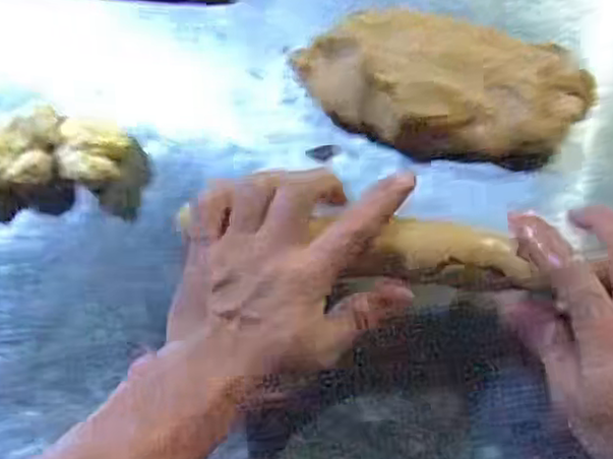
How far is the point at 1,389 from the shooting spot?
47.4 centimetres

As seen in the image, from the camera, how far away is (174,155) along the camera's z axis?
50.2 cm

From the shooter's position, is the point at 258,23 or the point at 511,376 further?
the point at 258,23

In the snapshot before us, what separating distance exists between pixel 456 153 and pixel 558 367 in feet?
0.515

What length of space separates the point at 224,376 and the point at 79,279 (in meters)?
0.167

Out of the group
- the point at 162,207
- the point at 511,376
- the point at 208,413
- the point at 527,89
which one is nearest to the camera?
the point at 208,413

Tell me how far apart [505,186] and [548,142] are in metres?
0.039

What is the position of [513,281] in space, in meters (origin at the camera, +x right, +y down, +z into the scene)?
(0.118, 0.030, 0.392)

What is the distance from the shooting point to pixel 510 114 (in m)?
0.449

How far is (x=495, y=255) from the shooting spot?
39.2 centimetres

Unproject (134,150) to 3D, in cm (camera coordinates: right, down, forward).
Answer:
(-11.6, -5.3, 50.0)

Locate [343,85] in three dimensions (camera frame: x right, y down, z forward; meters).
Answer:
(0.025, -0.094, 0.475)

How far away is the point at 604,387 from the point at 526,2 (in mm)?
284

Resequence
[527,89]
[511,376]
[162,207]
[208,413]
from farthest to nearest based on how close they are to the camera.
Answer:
1. [162,207]
2. [527,89]
3. [511,376]
4. [208,413]

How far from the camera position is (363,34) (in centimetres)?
47.8

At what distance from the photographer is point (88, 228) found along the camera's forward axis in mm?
498

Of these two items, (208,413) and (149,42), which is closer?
(208,413)

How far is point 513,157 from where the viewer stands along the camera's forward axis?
0.460 metres

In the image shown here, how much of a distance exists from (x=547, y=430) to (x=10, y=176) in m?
0.379

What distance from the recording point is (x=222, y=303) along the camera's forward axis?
395mm

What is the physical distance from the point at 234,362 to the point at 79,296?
6.37 inches

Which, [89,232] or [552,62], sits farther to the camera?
[89,232]

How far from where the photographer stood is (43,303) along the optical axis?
1.618ft
